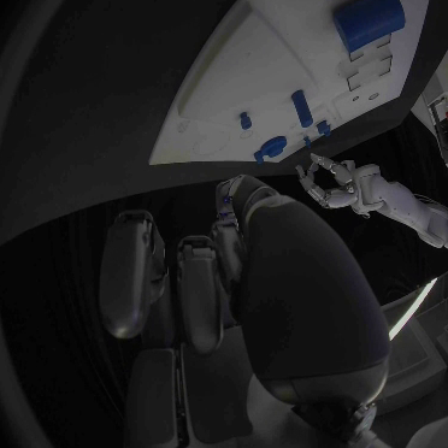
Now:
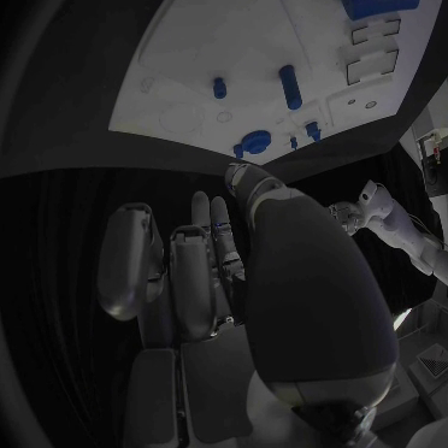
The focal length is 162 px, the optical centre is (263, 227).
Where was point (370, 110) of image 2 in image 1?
[373, 100]
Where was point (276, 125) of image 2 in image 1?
[290, 130]
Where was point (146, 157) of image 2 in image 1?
[179, 177]
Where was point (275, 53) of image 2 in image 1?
[287, 85]
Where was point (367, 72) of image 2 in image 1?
[367, 77]
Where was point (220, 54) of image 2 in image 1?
[244, 97]
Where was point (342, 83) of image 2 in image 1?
[345, 88]
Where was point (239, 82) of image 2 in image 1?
[259, 111]
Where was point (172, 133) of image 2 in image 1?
[203, 155]
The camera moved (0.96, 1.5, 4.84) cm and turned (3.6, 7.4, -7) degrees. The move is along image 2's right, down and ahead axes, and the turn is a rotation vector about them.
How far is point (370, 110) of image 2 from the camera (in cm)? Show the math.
Same point in image 1: (373, 100)
Lens distortion: too large to triangulate
Estimated depth: about 24.7 cm
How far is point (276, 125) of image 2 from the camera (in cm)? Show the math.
Same point in image 1: (290, 130)
Lens distortion: too large to triangulate
Estimated depth: about 27.5 cm
